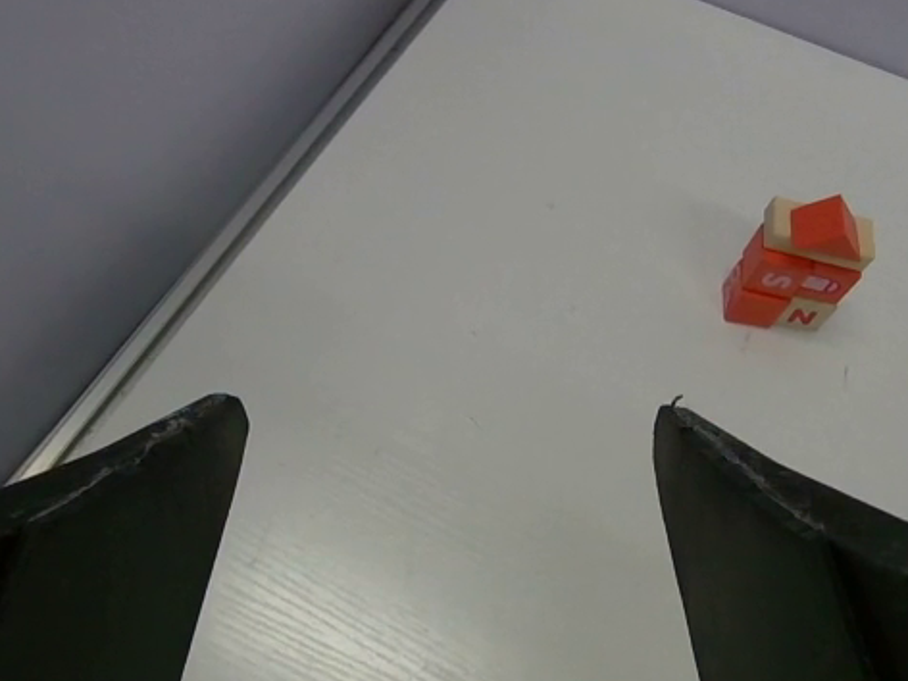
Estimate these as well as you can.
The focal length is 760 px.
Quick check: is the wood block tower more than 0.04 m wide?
Yes
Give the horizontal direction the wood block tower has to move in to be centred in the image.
Left
